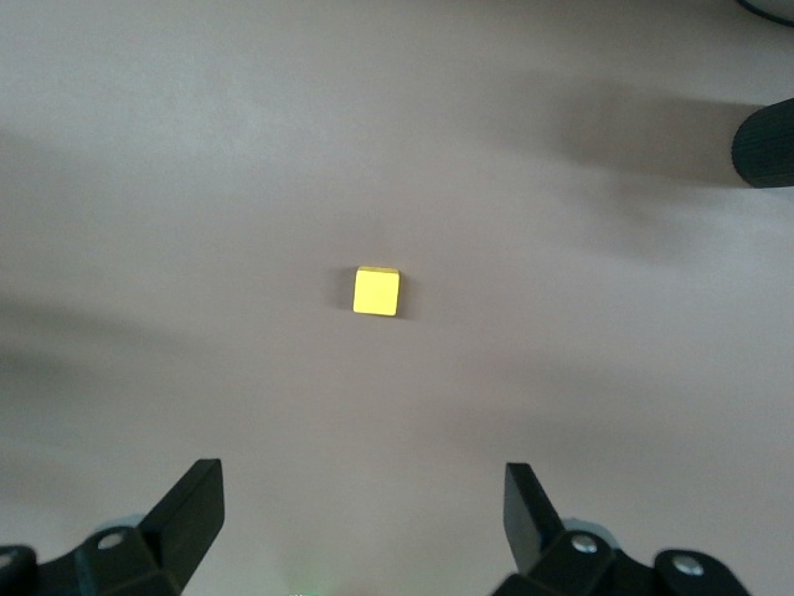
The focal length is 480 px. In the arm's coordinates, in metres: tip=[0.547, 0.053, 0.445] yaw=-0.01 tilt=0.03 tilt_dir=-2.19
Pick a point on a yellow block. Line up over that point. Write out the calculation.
Yellow block: pixel (376, 284)
Spot straight below the gripper: (393, 302)
Gap right in the picture ≈ -0.019 m
Gap up in the picture ≈ 0.021 m
Picture right, in the arm's axes = (cos(yaw), sin(yaw)) = (cos(-0.01), sin(-0.01)) = (1.000, -0.010)
Picture up, in the arm's axes = (-sin(yaw), cos(yaw)) = (0.010, 1.000)
Move = gap right * picture right + gap up * picture up = -0.019 * (1.000, -0.010) + 0.021 * (0.010, 1.000) = (-0.019, 0.021) m
Goal = tip + move = (0.547, 0.053) + (-0.019, 0.021) = (0.528, 0.074) m
Distance to move = sqrt((-0.019)^2 + 0.021^2) = 0.028 m
Lined up before moving (within 0.02 m)? 0.028 >= 0.02, so no
